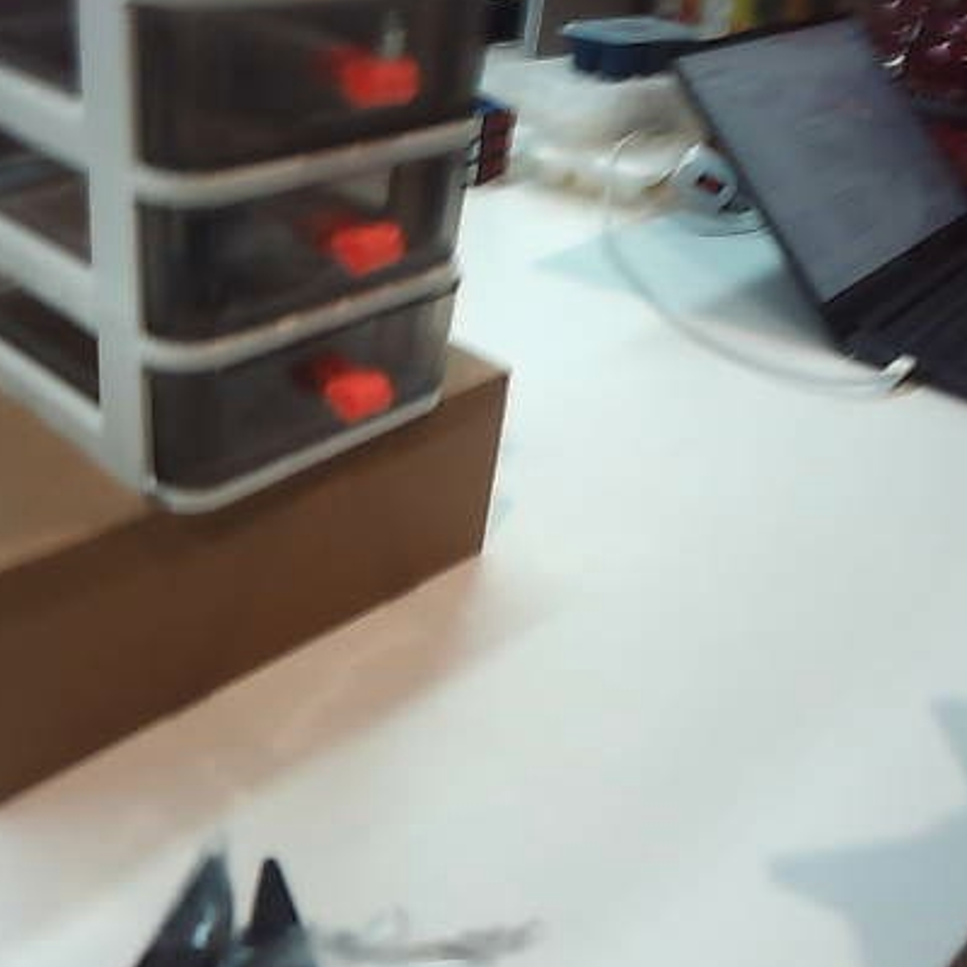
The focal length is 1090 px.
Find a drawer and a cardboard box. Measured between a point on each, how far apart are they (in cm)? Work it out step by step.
Drawer: pixel (252, 83), depth ~ 29.4 cm
Cardboard box: pixel (32, 612), depth ~ 32.4 cm
Gap across the image ~ 16.1 cm
Depth gap = 32.4 - 29.4 = 3.0 cm
Total distance = sqrt(gap across the image**2 + depth gap**2) = sqrt(16.1**2 + 3.0**2) = 16.4 cm
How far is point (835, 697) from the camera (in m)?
0.419
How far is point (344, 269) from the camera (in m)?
0.346
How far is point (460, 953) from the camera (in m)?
0.316
